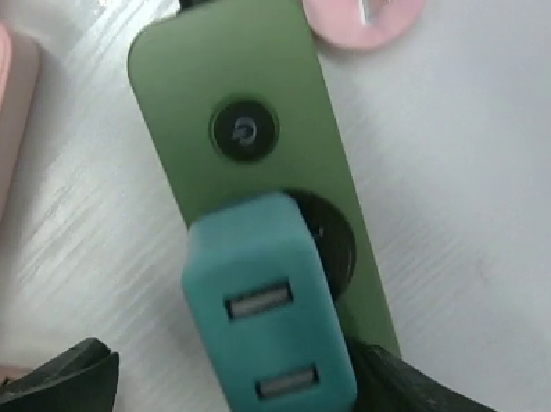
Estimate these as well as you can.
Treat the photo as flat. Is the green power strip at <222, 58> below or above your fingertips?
above
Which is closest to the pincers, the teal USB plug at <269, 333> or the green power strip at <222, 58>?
the teal USB plug
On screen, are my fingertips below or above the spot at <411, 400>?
above
